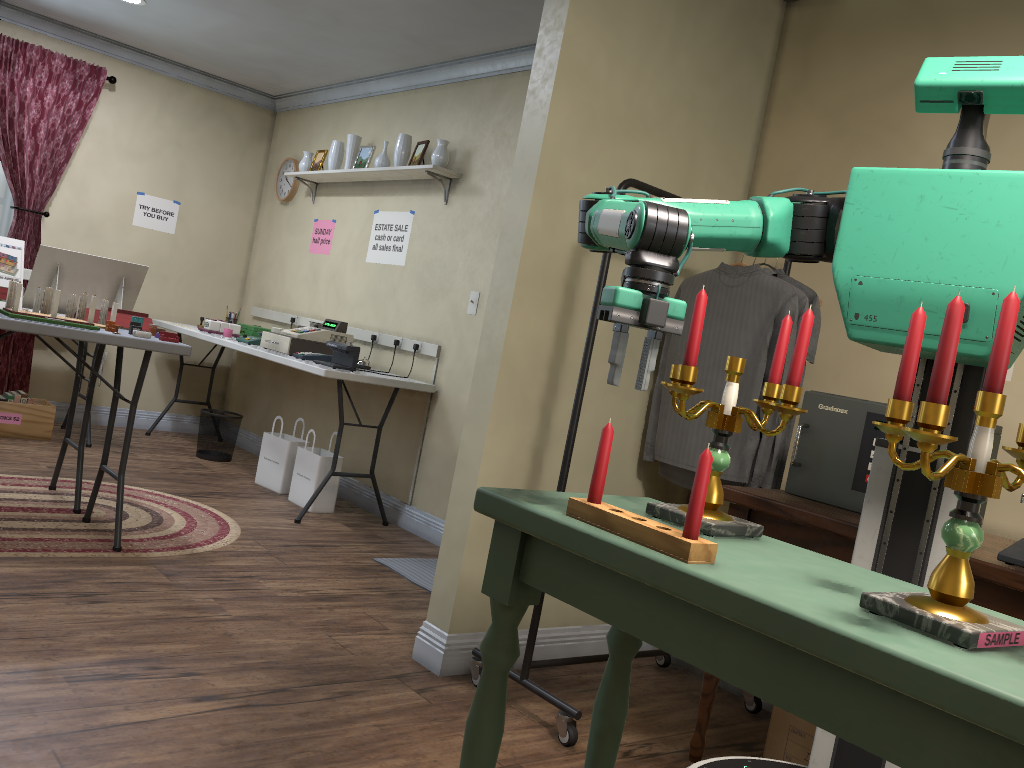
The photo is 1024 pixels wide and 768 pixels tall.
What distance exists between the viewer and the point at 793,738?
99.37 inches

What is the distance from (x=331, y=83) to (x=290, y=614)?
3.853 meters

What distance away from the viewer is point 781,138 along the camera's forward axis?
3.341 metres

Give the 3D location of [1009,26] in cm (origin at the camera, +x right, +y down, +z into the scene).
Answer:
(147.8, -106.2, 277.2)

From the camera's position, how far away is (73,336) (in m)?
3.186

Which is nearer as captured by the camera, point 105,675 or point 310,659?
point 105,675

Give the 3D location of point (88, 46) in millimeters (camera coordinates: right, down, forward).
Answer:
(-2636, -2101, 5809)

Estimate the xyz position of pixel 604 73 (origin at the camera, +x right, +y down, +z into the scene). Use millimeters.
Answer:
(287, -964, 2896)

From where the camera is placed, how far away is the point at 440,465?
4.651 metres

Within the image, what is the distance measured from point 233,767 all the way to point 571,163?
1.899 m

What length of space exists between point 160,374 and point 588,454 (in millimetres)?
4254

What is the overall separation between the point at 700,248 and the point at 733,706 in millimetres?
1940

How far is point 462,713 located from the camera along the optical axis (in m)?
2.578

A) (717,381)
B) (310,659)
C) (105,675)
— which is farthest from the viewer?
(717,381)

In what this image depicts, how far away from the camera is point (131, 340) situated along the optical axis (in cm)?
330.9

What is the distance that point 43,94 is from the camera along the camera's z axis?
18.335 ft

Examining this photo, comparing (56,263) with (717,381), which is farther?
(56,263)

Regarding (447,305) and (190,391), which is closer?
(447,305)

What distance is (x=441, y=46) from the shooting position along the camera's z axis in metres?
4.695

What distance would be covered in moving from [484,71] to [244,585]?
282.2cm

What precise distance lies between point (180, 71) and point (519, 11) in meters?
3.127

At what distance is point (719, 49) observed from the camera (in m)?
3.209

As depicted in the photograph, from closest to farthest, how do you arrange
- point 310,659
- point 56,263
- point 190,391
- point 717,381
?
point 310,659, point 717,381, point 56,263, point 190,391
